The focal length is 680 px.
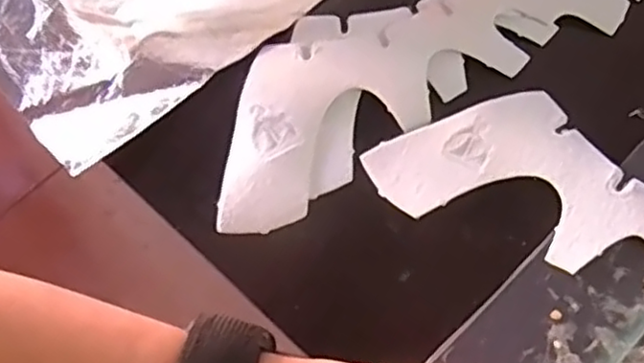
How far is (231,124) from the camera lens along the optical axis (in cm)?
31.5

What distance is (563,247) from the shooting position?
0.920 ft

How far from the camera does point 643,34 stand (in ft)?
1.052

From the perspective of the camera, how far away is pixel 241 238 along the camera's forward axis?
30.1 centimetres

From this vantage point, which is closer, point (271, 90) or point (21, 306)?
point (21, 306)

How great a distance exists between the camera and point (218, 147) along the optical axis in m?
0.312

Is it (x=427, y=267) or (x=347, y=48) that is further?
(x=347, y=48)

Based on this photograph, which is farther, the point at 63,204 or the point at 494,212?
the point at 63,204

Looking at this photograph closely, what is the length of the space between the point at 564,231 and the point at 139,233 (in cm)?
96.3

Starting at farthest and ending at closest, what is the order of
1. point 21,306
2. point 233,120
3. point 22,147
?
point 22,147, point 233,120, point 21,306

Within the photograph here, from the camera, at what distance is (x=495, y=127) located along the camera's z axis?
30.1cm

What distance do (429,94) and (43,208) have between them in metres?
0.968

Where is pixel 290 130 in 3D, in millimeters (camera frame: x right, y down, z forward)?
(-13, -23, 311)

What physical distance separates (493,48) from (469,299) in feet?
0.405

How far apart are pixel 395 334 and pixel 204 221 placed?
0.095 m

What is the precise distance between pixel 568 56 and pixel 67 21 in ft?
0.801

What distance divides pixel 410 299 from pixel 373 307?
0.052 ft

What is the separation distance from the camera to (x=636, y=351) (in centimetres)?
26.6

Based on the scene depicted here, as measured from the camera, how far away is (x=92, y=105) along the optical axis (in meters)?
0.328

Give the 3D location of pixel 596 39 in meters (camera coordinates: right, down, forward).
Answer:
(0.137, -0.071, 0.324)

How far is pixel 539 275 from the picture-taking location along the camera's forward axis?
0.916ft

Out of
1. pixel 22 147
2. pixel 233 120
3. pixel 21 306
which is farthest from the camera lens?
pixel 22 147

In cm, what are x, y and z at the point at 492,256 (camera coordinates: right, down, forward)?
(7.3, 3.2, 28.5)
